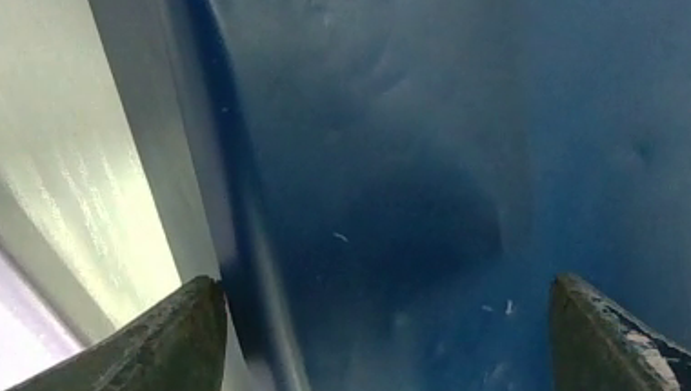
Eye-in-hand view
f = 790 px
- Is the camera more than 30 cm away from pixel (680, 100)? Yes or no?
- No.
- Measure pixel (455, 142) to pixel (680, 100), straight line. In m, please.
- Approx. 0.056 m.
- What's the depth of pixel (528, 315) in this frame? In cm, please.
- Approx. 15.8 cm.
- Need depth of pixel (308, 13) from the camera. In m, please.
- Approx. 0.105 m.
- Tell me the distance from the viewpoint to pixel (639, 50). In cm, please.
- Approx. 14.1 cm.
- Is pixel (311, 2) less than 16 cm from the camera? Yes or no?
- Yes.
